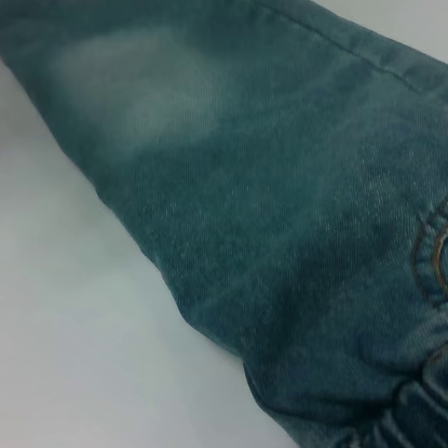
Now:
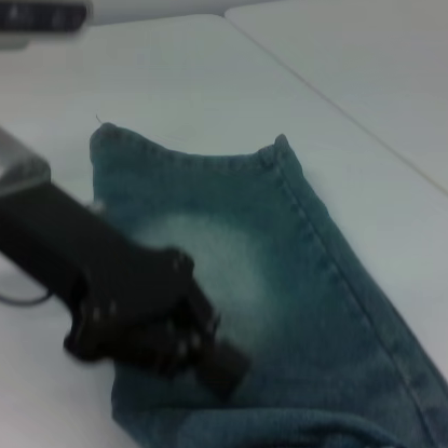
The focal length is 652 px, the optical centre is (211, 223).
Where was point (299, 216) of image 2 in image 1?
out of view
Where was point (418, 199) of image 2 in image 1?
out of view
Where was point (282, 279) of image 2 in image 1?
[219, 44]
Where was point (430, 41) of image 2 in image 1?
out of view
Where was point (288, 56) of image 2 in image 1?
out of view
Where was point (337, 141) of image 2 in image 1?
out of view
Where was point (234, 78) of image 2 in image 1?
out of view
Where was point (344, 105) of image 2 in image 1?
out of view
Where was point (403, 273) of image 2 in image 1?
out of view
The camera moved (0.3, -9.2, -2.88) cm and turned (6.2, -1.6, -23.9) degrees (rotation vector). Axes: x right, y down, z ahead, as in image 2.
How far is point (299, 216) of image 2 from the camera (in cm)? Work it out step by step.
In image 1: out of view, so can't triangulate
Depth ≈ 48.9 cm
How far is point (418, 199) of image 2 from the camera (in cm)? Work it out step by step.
In image 1: out of view, so can't triangulate
Depth ≈ 54.1 cm
